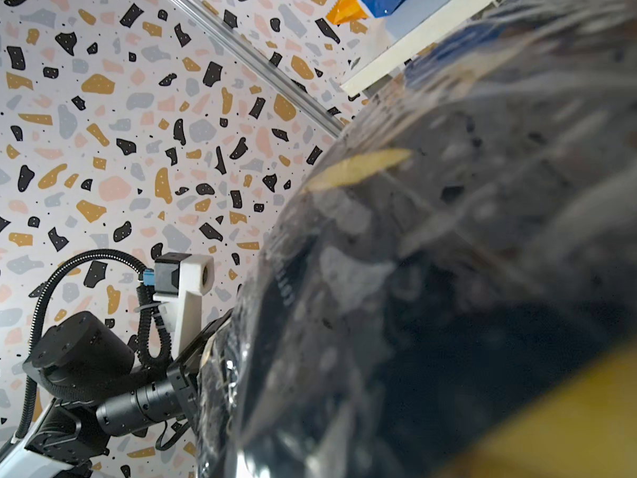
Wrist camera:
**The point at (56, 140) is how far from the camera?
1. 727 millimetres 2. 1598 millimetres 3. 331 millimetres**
1

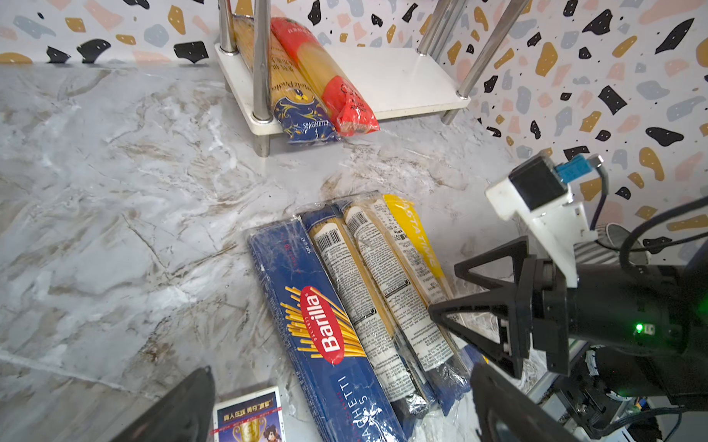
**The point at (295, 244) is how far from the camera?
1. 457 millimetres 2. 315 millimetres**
2

